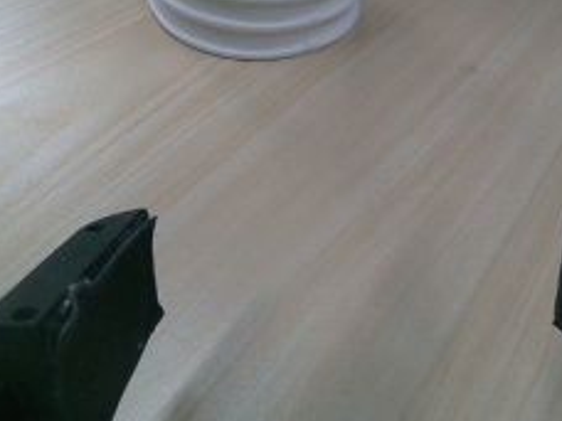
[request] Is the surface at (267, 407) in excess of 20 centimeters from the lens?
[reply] no
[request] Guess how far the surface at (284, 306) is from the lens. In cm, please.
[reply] 13.5 centimeters, roughly.
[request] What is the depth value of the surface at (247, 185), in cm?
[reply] That's 15.8 centimeters.
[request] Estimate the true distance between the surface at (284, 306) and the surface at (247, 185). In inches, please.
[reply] Around 1.6 inches, point to point.
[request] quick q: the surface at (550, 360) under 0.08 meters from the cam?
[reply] no
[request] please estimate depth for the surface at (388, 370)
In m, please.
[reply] About 0.125 meters.
